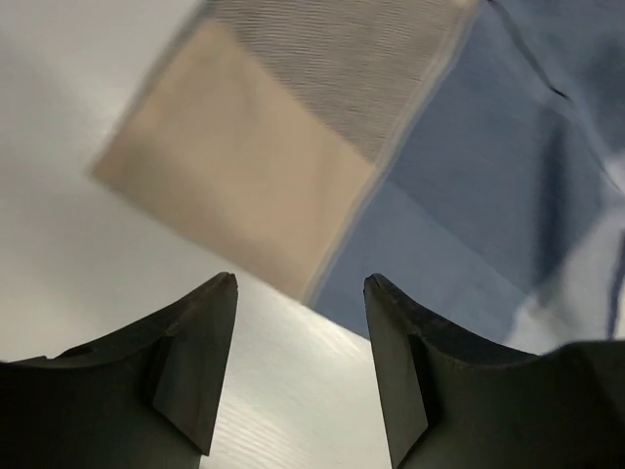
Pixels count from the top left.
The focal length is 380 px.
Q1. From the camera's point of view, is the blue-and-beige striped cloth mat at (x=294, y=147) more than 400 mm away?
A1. no

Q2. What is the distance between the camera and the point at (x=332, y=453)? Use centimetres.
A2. about 29.0 cm

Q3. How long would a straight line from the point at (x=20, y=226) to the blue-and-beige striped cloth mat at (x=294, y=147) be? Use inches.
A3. about 6.2 in

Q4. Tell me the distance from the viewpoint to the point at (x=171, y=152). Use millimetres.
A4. about 220 mm

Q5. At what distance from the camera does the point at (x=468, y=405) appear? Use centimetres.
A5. about 5.3 cm

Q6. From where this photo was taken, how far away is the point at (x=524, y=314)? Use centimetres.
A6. about 35.7 cm

